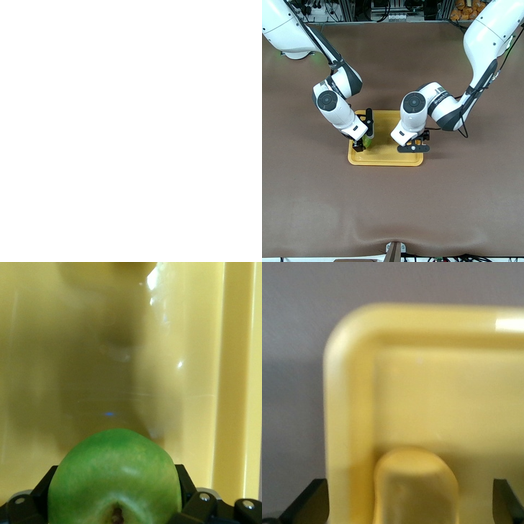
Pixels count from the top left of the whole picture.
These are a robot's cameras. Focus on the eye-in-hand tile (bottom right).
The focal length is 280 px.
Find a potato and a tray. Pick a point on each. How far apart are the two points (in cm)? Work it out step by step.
Potato: pixel (414, 504), depth ~ 18.6 cm
Tray: pixel (347, 396), depth ~ 18.8 cm
Difference across the image ~ 8.5 cm
Depth difference = 18.8 - 18.6 = 0.2 cm
Distance = sqrt(difference across the image**2 + depth difference**2) = sqrt(8.5**2 + 0.2**2) = 8.5 cm
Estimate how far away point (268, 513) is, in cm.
21.9
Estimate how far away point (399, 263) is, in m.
0.193
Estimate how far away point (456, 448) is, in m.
0.209
